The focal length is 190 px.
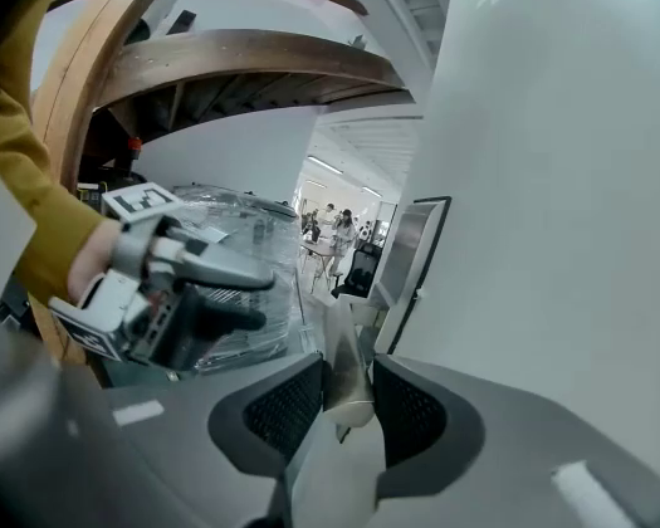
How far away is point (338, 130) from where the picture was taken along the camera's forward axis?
2789 millimetres

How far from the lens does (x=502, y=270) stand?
0.231ft

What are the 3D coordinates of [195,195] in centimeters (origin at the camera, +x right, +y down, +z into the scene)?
(-55.6, -27.9, 68.6)

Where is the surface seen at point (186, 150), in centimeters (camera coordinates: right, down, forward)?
(-130.6, -101.0, 137.3)

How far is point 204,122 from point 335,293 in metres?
2.42

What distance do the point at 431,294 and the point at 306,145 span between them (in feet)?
8.75

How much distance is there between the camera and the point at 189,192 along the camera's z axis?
687 millimetres

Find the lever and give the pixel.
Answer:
(348, 375)

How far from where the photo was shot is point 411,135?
1.99m

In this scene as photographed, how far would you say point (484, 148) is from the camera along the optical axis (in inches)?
3.62

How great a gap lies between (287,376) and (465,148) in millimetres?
191

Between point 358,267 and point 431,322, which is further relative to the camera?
point 358,267

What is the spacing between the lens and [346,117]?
6.700ft

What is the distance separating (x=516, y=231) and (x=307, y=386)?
0.426 ft

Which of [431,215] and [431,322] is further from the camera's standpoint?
[431,215]

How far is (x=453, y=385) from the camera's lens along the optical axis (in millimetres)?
60

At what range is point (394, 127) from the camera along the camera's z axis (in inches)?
78.16

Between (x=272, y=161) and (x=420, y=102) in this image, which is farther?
(x=272, y=161)
